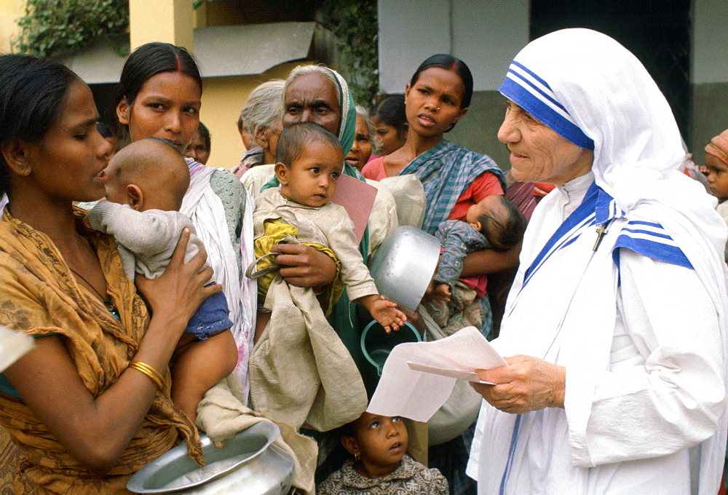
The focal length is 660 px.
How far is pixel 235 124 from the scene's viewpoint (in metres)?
8.07

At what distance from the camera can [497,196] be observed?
3.13 meters

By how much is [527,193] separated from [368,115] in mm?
1580

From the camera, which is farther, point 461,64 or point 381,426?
point 461,64

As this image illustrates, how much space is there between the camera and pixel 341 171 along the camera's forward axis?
8.92 feet

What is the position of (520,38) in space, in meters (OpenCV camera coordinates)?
(1.41, -1.88, 5.92)

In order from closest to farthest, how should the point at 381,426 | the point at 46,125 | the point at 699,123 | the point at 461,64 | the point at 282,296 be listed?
the point at 46,125 → the point at 282,296 → the point at 381,426 → the point at 461,64 → the point at 699,123

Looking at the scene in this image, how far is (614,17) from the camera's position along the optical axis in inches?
248

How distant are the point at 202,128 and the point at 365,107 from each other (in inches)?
86.8

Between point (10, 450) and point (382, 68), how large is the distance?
5.01 meters

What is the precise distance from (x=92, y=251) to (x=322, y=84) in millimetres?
1492

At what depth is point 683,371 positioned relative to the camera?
5.51 ft

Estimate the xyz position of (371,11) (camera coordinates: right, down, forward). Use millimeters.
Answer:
(82, -2544, 7086)

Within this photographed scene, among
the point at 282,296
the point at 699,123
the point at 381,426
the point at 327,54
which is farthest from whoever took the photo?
the point at 327,54

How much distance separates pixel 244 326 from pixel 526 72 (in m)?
1.29

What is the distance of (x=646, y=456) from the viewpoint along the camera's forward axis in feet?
5.69

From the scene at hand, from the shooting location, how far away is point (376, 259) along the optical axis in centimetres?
285

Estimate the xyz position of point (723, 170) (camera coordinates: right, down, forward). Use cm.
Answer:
(216, -46, 396)

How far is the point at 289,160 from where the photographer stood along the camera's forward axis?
2641 mm

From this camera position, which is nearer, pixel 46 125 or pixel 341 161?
pixel 46 125

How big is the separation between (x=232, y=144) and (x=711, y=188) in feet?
18.4

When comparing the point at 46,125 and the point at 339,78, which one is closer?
the point at 46,125

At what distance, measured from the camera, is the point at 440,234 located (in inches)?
123
